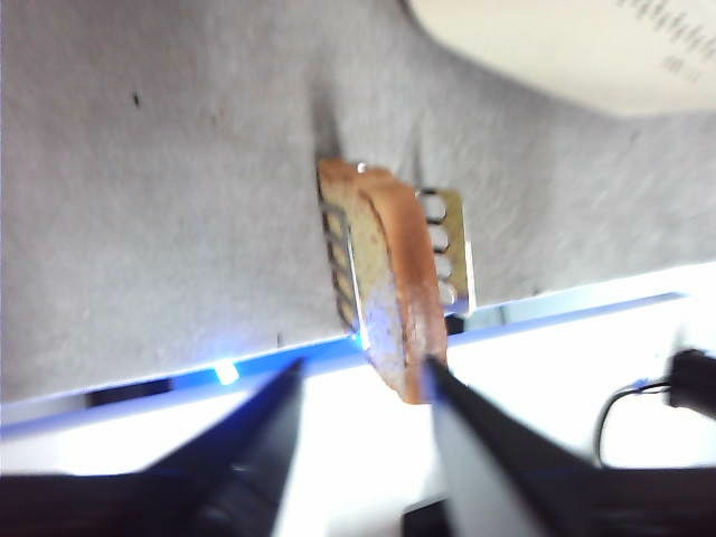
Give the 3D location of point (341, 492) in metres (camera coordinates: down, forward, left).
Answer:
(0.162, 0.369, 0.018)

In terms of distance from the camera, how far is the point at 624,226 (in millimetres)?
454

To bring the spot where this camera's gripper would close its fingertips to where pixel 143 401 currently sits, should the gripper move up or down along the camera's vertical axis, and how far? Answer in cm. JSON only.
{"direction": "down", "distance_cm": 5.0}

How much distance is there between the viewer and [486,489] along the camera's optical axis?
0.084 m

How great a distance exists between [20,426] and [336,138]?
23.7 centimetres

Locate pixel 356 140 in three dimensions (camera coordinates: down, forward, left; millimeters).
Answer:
(-81, 320, 6)

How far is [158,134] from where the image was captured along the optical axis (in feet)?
0.881

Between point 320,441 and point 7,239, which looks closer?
point 7,239

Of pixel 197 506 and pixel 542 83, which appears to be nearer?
pixel 197 506

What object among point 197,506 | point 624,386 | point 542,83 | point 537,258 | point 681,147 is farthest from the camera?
point 624,386

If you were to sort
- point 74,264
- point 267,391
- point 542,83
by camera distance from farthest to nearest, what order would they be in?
point 542,83, point 74,264, point 267,391

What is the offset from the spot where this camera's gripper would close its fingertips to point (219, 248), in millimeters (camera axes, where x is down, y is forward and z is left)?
(-39, 162, 85)

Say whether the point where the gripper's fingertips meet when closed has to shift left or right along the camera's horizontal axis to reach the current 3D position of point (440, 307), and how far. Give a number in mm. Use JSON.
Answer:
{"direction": "right", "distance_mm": 29}

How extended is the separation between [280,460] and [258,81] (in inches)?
9.39

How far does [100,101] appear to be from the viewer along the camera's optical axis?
0.253 m

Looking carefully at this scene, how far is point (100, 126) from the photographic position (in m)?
0.256

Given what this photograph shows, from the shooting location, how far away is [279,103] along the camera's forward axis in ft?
0.964

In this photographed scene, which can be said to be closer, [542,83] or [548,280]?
[542,83]

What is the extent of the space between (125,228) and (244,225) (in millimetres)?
63

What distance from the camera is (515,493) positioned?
0.236 feet

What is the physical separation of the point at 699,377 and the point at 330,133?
16.76 inches

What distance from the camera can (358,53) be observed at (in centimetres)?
31.0

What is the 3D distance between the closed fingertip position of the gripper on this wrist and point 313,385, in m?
0.218

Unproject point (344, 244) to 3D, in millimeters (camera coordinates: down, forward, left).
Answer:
(-13, 275, 12)

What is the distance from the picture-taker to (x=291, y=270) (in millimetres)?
317

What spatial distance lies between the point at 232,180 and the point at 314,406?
16.0 cm

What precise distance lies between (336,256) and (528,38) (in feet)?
0.529
